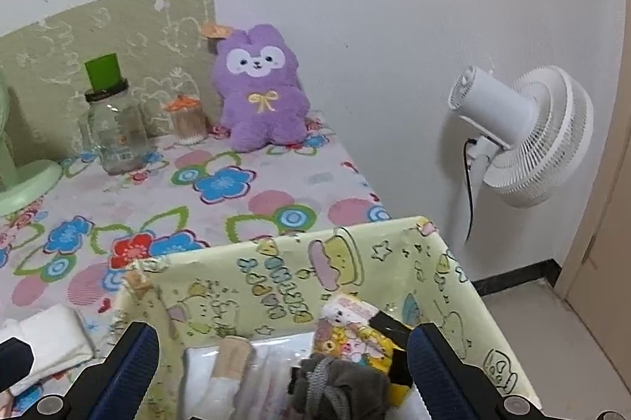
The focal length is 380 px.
To end up at the dark grey cloth at (340, 395), should the white floor fan be nudged left or right? Answer: left
Where is the white floor fan vertically in the frame compared to the dark grey cloth at (340, 395), up or down? Answer: up
in this photo, which way does the white floor fan have to slide to end up at the yellow cartoon-print box at (262, 288): right or left? Answer: left
When the dark grey cloth at (340, 395) is moved over to the white floor fan, does it end up farther from the camera or closer to it? Answer: farther
Horizontal position check: is the white floor fan right or left of the purple plush toy in the image? Answer: right
